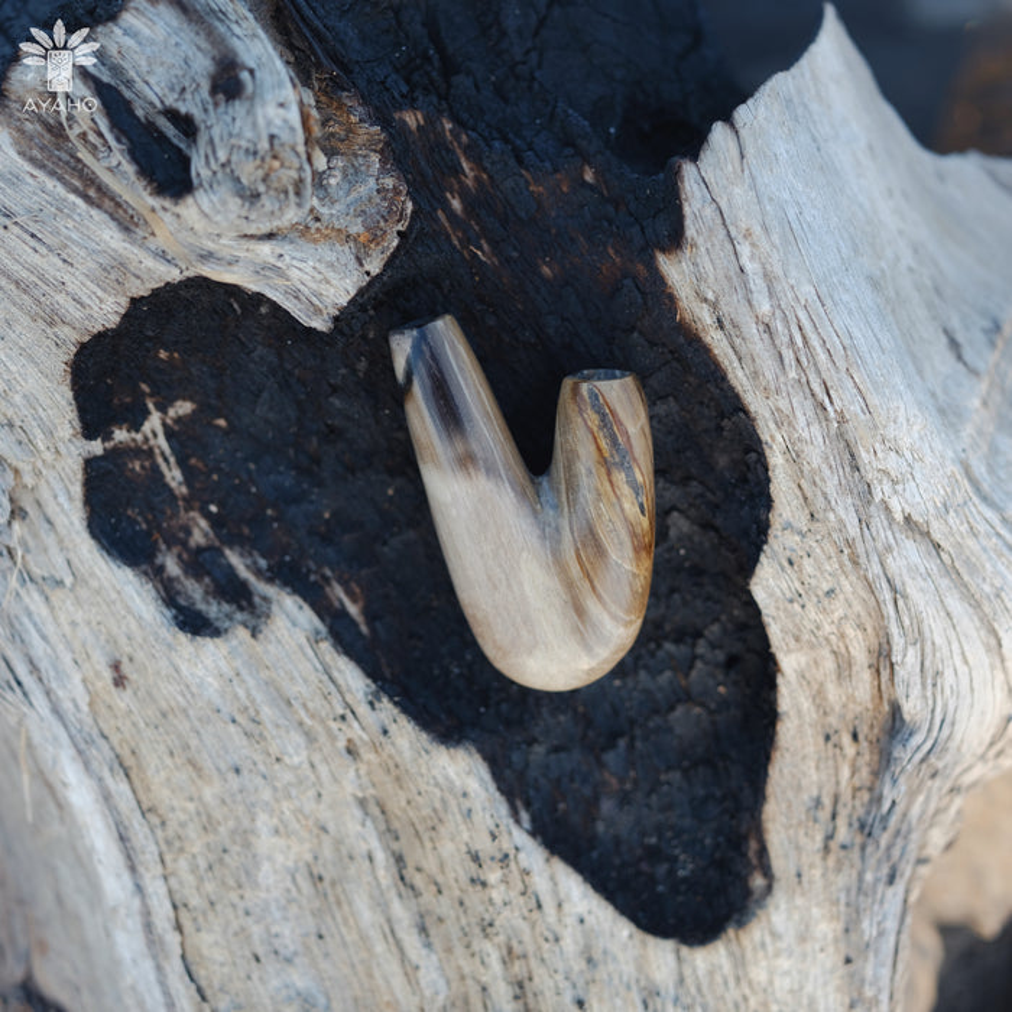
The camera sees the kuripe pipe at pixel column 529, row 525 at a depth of 9.4 in.
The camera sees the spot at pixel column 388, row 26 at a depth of 9.2 in.
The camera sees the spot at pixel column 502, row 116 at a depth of 9.3 in.
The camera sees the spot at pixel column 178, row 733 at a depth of 10.2 in.
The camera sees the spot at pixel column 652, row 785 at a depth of 10.5 in.
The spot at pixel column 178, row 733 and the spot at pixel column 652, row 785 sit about 4.3 in from each other.
